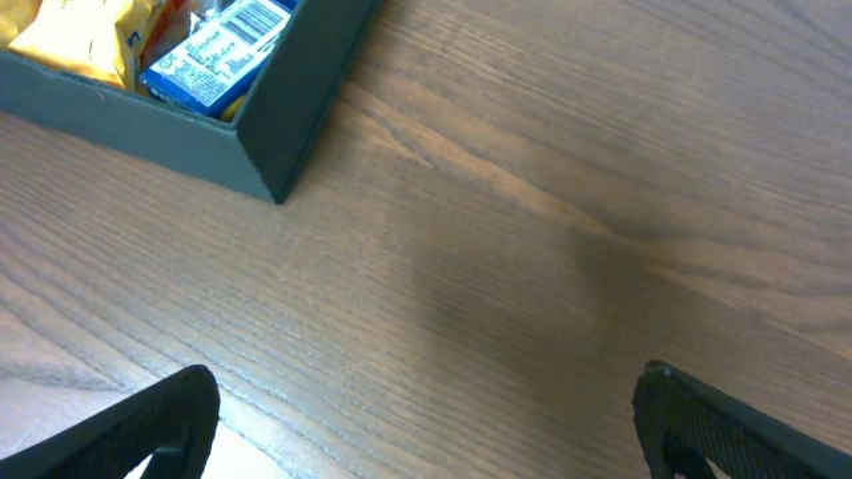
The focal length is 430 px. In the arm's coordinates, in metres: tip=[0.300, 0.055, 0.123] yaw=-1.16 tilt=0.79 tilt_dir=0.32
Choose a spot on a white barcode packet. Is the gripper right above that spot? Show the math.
White barcode packet: pixel (203, 75)
Spot straight below the gripper: (398, 397)
Gap right in the picture ≈ -0.095 m
Gap up in the picture ≈ 0.136 m
Picture right, in the arm's axes = (cos(yaw), sin(yaw)) = (cos(-1.16), sin(-1.16)) = (0.399, -0.917)
Picture up, in the arm's axes = (-sin(yaw), cos(yaw)) = (0.917, 0.399)
Move = gap right · picture right + gap up · picture up = -0.095 · (0.399, -0.917) + 0.136 · (0.917, 0.399) = (0.087, 0.141) m
New position = tip + move = (0.300, 0.055) + (0.087, 0.141) = (0.387, 0.196) m
Length of the move = √(0.087² + 0.141²) = 0.166 m
Lined up (within 0.02 m)? 0.166 ≥ 0.02, so no
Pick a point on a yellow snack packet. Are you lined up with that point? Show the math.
Yellow snack packet: pixel (84, 37)
Spot straight below the gripper: (398, 397)
Gap right in the picture ≈ -0.144 m
Gap up in the picture ≈ 0.146 m
Picture right, in the arm's axes = (cos(yaw), sin(yaw)) = (cos(-1.16), sin(-1.16)) = (0.399, -0.917)
Picture up, in the arm's axes = (-sin(yaw), cos(yaw)) = (0.917, 0.399)
Move = gap right · picture right + gap up · picture up = -0.144 · (0.399, -0.917) + 0.146 · (0.917, 0.399) = (0.076, 0.190) m
New position = tip + move = (0.300, 0.055) + (0.076, 0.190) = (0.376, 0.245) m
Length of the move = √(0.076² + 0.190²) = 0.205 m
Lined up (within 0.02 m)? 0.205 ≥ 0.02, so no
